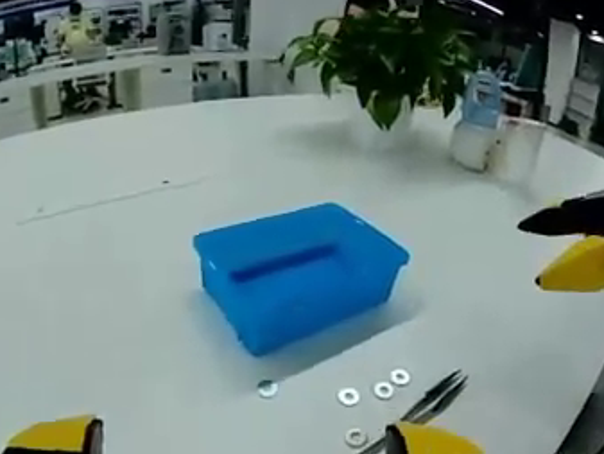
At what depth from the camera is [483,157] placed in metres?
0.722

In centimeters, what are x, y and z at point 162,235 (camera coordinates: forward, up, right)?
(43.2, -1.1, -16.7)

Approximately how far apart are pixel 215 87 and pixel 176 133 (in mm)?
3082

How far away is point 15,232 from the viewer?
404 millimetres

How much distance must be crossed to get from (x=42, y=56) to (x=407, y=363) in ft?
17.418

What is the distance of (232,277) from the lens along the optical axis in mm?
366

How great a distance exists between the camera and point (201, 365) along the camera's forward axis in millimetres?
276

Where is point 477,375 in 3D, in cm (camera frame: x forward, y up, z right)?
(28.6, -12.6, 15.7)

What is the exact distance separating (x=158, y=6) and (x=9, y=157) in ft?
15.512

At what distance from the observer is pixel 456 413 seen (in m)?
0.252

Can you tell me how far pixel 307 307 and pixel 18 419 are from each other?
0.805ft

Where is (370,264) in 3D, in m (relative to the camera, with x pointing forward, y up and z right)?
(0.381, -0.038, 0.070)

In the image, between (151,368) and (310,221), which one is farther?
(310,221)

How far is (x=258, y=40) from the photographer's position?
10.940 feet

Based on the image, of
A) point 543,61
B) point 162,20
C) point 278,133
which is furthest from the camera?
point 162,20

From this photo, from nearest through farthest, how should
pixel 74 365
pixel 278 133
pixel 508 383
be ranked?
pixel 74 365 → pixel 508 383 → pixel 278 133

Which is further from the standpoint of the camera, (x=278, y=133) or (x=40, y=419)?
(x=278, y=133)

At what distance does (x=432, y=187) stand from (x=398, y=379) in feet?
1.414

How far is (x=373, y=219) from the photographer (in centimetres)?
51.1

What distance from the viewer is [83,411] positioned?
21.8 cm

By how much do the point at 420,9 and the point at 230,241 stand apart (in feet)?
2.036

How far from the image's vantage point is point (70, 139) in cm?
75.8

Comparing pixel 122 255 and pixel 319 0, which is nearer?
pixel 122 255
